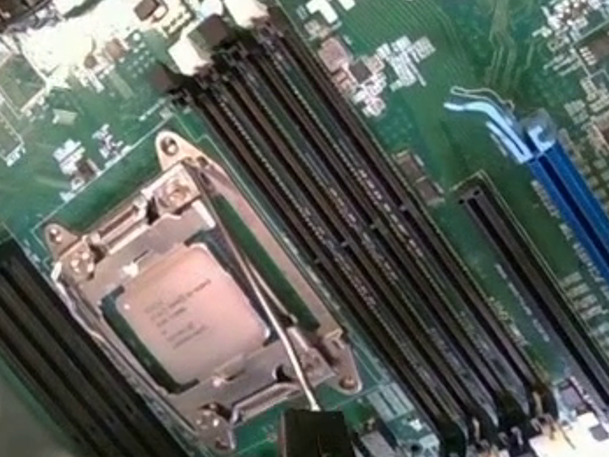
Distance from the cpu seen at (x=188, y=313) to the spot at pixel (x=474, y=199) in millimetres? Answer: 96
Hey, which is nearer the camera, the spot at pixel (x=562, y=39) or the cpu seen at (x=188, y=313)? Answer: spot at pixel (x=562, y=39)
Find the distance between the spot at pixel (x=144, y=361) and the camera. (Unit: millimetres) Answer: 241
Measure the spot at pixel (x=566, y=327) to the spot at pixel (x=544, y=301), straight line. (Unit: millimetres) Answer: 10
In this picture, how far from the camera is the spot at pixel (x=257, y=62) in millimetres? Answer: 192
